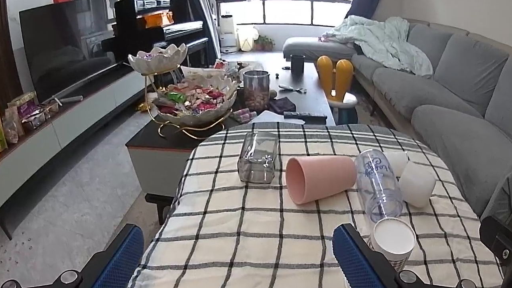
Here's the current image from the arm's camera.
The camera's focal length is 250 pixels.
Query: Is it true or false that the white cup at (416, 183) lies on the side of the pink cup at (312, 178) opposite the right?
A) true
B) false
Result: B
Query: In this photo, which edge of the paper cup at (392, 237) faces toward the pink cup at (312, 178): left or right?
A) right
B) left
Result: B
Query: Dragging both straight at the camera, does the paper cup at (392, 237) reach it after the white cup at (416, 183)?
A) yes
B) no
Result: B
